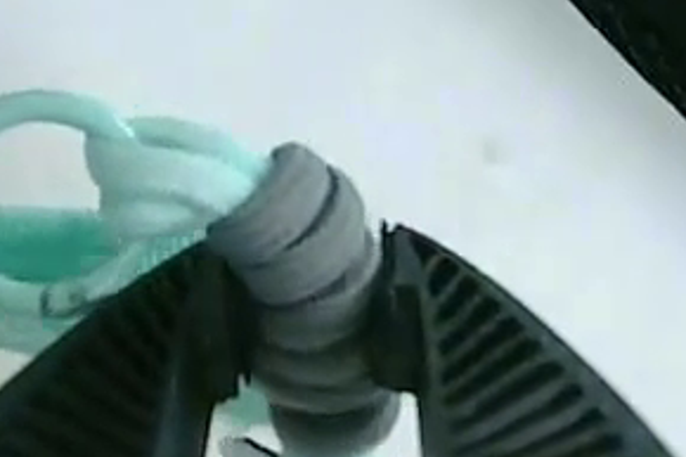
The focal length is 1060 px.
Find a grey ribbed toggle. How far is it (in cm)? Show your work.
Location: (301, 245)
Opposite edges: (269, 173), (364, 451)
Size in pixels = sqrt((364 - 269)^2 + (451 - 173)^2) = 294 px
Physical size: about 3.8 cm
Distance = focal length * physical size / size in pixels = 1060 * 3.8 / 294 = 13.7 cm
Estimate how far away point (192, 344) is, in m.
0.116
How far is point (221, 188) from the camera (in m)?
0.125
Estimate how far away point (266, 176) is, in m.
0.128
